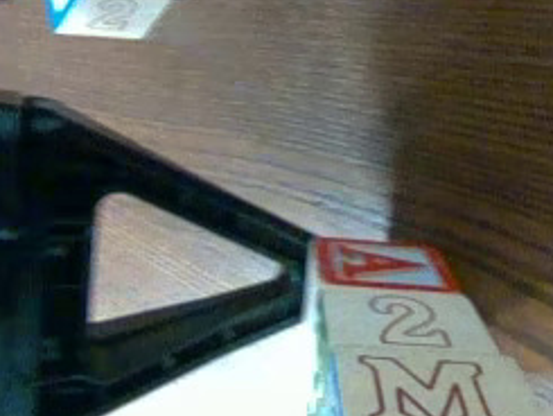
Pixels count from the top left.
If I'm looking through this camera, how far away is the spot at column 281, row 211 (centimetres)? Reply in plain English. Seen from the camera, the spot at column 281, row 211 lies at a depth of 22.6 cm.
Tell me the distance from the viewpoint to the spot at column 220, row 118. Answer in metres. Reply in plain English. The camera sees the spot at column 220, row 118 at a depth of 0.250 m.
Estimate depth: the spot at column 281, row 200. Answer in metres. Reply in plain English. From the lens, the spot at column 281, row 200 is about 0.226 m away.
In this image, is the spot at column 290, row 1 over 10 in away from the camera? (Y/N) N
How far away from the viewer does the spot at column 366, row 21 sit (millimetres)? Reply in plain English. In this image, the depth of the spot at column 366, row 21 is roughly 189 mm.
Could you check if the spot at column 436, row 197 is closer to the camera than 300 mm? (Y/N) Y
